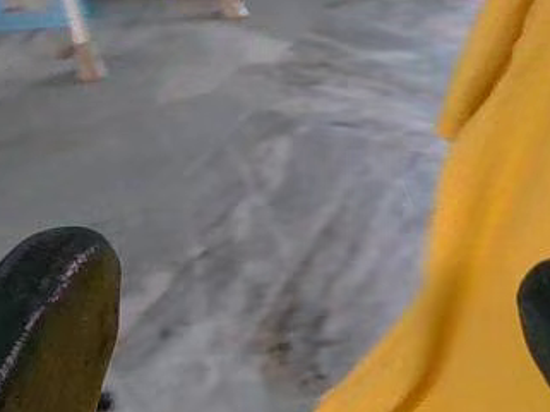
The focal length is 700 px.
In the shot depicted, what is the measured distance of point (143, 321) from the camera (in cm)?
107.7

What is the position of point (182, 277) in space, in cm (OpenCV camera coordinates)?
(-15.1, 11.8, 115.2)

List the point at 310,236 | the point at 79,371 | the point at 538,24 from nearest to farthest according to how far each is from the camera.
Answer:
1. the point at 79,371
2. the point at 538,24
3. the point at 310,236

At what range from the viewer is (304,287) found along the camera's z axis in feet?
3.777

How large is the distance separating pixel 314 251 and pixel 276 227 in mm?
88

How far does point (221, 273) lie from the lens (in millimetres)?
1164

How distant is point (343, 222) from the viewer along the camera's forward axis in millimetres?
1282

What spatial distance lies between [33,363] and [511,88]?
36.2cm

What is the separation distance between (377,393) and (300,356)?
53.2 centimetres

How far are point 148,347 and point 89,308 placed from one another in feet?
3.229

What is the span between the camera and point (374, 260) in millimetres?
1211

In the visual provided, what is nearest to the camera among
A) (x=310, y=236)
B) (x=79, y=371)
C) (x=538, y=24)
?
(x=79, y=371)

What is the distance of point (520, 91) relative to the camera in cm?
38.2

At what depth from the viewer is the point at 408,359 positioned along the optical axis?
0.489 m

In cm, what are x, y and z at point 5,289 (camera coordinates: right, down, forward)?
(-3.0, 0.9, 7.8)

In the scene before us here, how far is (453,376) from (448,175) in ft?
0.445

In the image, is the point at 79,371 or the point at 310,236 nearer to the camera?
the point at 79,371

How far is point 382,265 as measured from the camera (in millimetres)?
1201

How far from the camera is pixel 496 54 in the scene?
39.1 cm

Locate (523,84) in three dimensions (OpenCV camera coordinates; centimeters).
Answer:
(13.7, -6.6, 38.1)

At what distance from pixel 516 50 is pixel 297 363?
0.732 meters

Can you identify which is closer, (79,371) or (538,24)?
(79,371)
